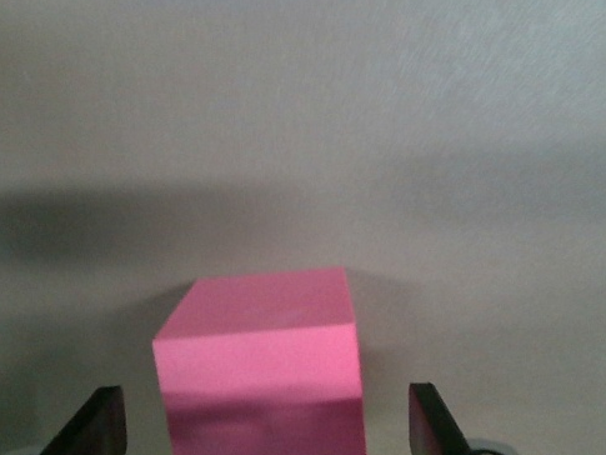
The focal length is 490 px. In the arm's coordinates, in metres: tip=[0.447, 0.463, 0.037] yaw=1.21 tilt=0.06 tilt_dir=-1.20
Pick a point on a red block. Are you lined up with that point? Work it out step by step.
Red block: pixel (261, 395)
Spot straight below the gripper: (268, 391)
Error right in the picture ≈ 0.001 m
Error up in the picture ≈ 0.014 m
Picture right, in the arm's axes = (cos(yaw), sin(yaw)) = (cos(1.21), sin(1.21)) = (0.353, 0.936)
Picture up, in the arm's axes = (-sin(yaw), cos(yaw)) = (-0.936, 0.353)
Move = error right · picture right + error up · picture up = 0.001 · (0.353, 0.936) + 0.014 · (-0.936, 0.353) = (-0.013, 0.006) m
Goal = tip + move = (0.447, 0.463) + (-0.013, 0.006) = (0.434, 0.469) m
Distance to move = √((-0.013)² + 0.006²) = 0.014 m
Lined up (within 0.02 m)? 0.014 < 0.02, so yes
